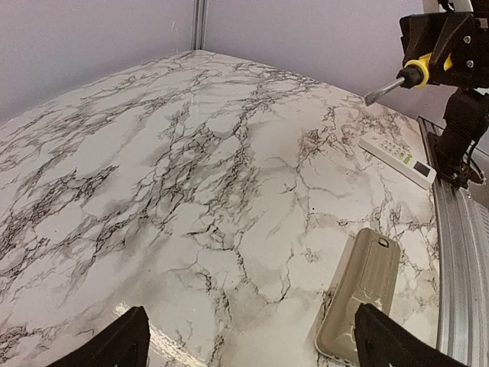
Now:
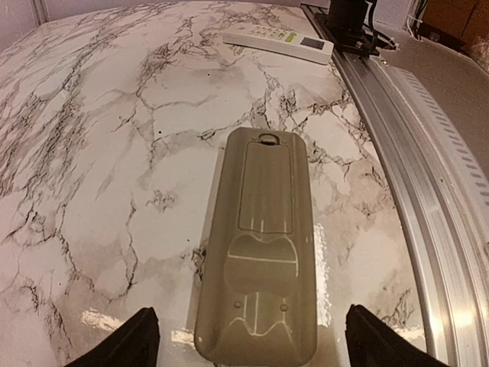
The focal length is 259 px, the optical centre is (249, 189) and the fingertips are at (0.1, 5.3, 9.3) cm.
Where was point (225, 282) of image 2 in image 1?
[346, 311]
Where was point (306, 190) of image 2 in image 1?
[394, 279]
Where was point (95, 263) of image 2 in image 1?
[262, 278]
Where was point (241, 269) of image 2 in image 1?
[356, 306]
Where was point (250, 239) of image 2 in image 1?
[363, 294]
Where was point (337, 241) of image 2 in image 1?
[400, 313]
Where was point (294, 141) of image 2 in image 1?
[395, 248]
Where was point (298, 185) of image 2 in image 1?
[391, 275]
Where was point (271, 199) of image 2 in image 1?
[377, 278]
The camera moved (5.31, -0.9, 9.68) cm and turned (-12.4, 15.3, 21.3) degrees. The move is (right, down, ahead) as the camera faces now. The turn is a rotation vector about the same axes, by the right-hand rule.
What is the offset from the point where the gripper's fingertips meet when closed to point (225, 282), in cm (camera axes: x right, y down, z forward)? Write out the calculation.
Match in image 1: (346, 311)
Lens distortion: too large to triangulate
Estimated depth ≈ 9.6 cm
Right of the camera ≈ -0.9 cm
Down from the camera ≈ 3.6 cm
From the fingertips = (right, down, depth) - fingertips = (-0.9, 3.6, 9.6) - (0.1, 5.3, 9.3) = (-1.0, -1.7, 0.3) cm
Would the fingertips close on that exact spot? maybe
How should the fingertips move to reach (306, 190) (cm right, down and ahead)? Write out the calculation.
Match in image 1: (394, 279)
Lens distortion: too large to triangulate
Estimated depth ≈ 13.1 cm
Right of the camera = (x - centre x) * depth / focal length = (306 - 249) * 13.1 / 259 = 2.9 cm
Down from the camera = (y - centre y) * depth / focal length = (190 - 189) * 13.1 / 259 = 0.1 cm
From the fingertips = (right, down, depth) - fingertips = (2.9, 0.1, 13.1) - (0.1, 5.3, 9.3) = (2.8, -5.2, 3.8) cm
Would the fingertips close on that exact spot? no
